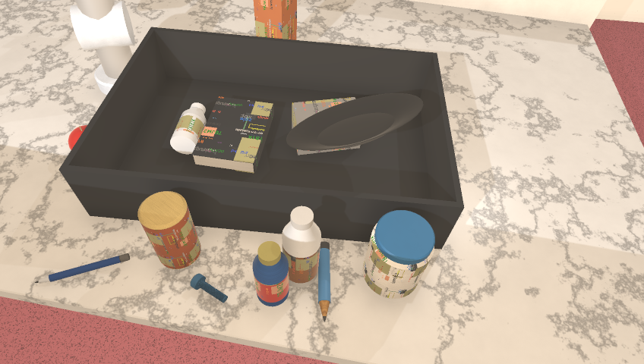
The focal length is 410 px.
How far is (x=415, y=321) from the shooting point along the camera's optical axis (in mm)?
614

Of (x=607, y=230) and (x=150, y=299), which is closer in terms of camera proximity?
(x=150, y=299)

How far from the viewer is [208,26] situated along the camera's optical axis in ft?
3.60

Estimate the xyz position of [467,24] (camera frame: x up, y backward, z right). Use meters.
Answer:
(0.448, -1.173, 0.414)

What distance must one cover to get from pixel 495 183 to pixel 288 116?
0.44 metres

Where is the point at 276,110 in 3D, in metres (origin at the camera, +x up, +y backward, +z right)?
(0.155, -0.893, -0.100)

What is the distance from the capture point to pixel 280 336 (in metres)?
0.59

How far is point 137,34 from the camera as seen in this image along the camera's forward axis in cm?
105.4

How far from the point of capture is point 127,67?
773 millimetres

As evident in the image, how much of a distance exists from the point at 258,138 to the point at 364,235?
0.28 metres

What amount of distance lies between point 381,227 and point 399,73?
1.457 ft

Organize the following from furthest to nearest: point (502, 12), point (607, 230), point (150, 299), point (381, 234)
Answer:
point (502, 12), point (607, 230), point (150, 299), point (381, 234)

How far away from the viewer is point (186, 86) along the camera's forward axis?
3.043 ft

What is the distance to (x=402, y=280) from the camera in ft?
1.91

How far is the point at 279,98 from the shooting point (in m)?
0.92

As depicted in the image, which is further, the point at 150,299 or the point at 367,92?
the point at 367,92

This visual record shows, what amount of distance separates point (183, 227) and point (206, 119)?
0.35 meters
